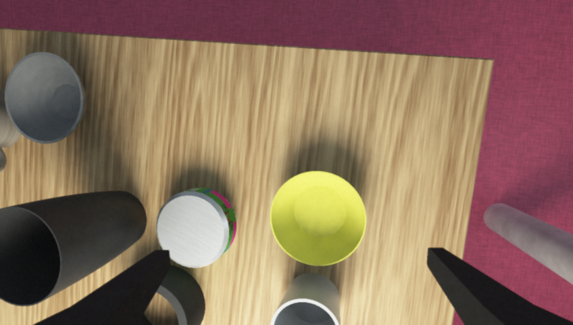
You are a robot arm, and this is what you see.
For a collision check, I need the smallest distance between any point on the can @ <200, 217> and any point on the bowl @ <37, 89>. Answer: 13.1 cm
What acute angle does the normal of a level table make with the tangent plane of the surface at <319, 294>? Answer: 3°
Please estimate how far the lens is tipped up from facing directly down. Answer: 11°
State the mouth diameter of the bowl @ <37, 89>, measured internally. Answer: 9.6 cm
